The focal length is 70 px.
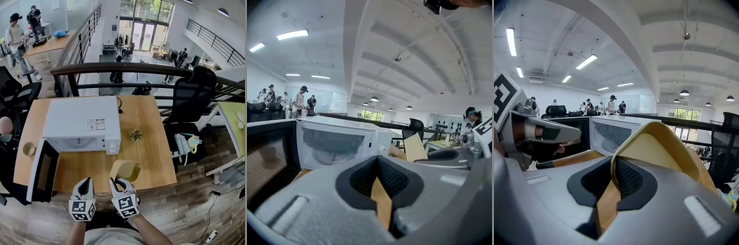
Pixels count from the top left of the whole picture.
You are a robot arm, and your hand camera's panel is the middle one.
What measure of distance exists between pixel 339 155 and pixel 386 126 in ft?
2.633

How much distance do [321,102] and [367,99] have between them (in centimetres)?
374.3

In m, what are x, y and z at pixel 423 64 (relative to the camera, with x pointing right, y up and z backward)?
(2.229, 2.502, -2.024)

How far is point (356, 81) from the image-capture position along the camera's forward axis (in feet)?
15.903

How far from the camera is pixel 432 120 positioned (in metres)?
5.043

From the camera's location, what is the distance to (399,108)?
6327mm

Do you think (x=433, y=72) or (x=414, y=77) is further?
(x=414, y=77)

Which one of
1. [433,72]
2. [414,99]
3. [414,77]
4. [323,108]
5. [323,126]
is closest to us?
[323,126]

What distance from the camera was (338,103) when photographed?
4.964 metres

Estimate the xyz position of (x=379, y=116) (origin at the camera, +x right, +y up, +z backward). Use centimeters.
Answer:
(88.6, 54.6, -647.7)

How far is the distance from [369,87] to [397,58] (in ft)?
12.619

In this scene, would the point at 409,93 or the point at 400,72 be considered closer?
the point at 400,72

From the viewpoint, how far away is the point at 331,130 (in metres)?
0.277

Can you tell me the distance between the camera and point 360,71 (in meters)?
3.748

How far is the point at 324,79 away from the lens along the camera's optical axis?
4.182 meters

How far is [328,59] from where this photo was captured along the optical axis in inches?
109.12

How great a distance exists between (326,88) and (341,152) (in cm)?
552.8

